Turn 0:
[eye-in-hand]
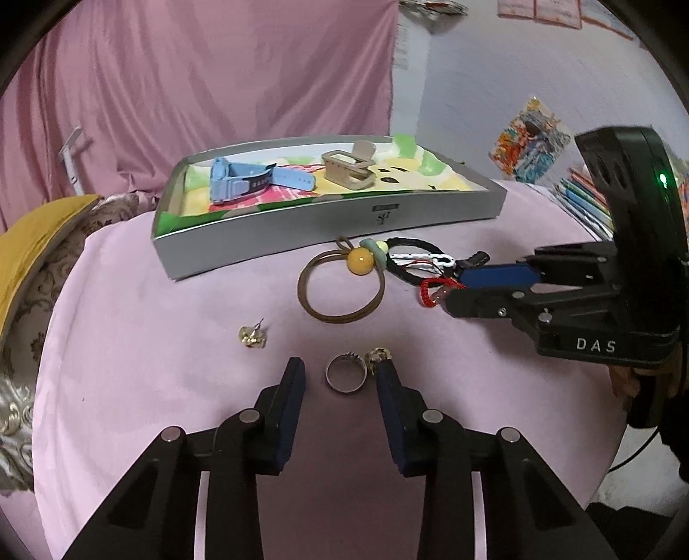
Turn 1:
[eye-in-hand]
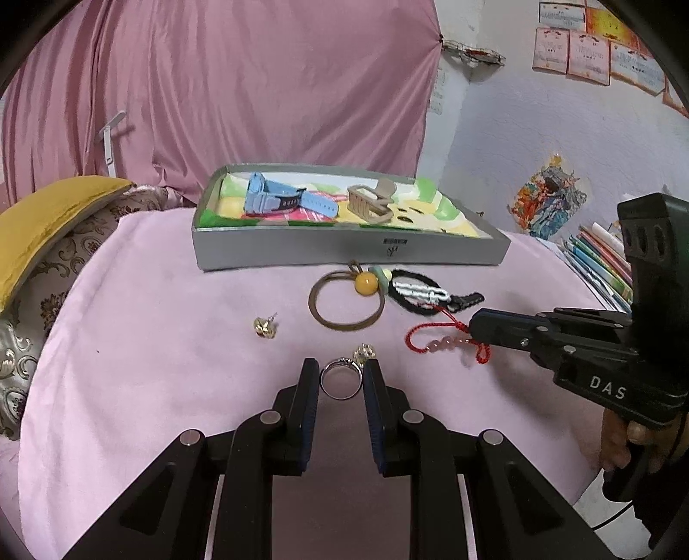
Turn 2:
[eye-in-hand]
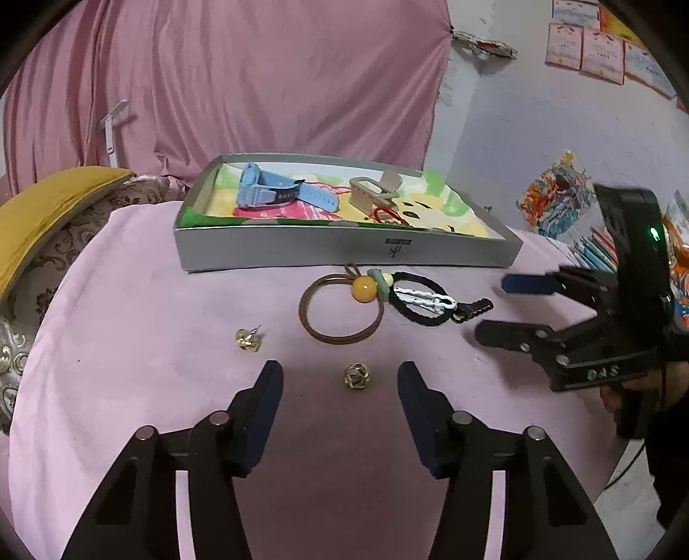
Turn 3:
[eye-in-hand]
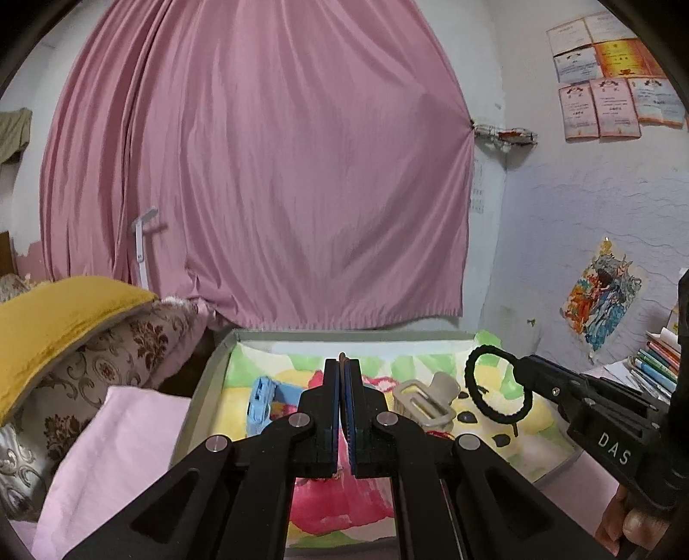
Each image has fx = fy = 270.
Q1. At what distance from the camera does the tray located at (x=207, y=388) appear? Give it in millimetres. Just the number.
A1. 205

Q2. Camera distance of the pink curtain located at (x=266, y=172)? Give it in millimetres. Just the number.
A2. 964

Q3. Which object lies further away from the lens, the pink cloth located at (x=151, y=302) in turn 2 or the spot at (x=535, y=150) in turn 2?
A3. spot at (x=535, y=150) in turn 2

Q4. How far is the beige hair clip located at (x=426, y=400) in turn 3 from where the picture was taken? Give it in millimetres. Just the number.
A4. 214

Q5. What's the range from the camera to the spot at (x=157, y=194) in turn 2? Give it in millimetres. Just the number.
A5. 685

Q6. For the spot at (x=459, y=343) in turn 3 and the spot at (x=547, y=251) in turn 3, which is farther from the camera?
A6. spot at (x=547, y=251) in turn 3

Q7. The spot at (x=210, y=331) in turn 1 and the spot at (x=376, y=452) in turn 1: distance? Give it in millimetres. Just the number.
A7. 123

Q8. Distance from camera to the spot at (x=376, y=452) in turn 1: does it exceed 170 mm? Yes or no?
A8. no

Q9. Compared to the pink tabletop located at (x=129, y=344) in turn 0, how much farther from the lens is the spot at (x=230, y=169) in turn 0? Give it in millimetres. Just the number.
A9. 117

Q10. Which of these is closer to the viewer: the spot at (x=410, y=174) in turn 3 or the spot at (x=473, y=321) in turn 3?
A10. spot at (x=410, y=174) in turn 3

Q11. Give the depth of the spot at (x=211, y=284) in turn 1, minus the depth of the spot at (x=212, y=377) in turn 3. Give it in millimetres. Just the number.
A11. -40

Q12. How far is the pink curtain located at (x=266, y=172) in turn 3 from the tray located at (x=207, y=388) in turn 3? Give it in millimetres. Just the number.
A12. 982

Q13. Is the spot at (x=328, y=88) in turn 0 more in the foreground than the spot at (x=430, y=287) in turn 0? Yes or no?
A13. no

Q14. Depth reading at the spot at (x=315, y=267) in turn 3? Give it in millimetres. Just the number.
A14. 1124

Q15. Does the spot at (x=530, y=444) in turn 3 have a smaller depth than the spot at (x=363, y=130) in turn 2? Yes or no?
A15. yes

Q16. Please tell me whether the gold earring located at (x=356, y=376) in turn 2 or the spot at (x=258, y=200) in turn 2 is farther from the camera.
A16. spot at (x=258, y=200) in turn 2

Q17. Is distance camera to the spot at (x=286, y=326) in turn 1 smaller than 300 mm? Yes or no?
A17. yes

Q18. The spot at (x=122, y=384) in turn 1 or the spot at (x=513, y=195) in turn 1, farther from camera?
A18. spot at (x=513, y=195) in turn 1

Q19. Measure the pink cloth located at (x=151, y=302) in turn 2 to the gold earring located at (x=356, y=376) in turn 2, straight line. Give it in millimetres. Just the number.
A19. 142

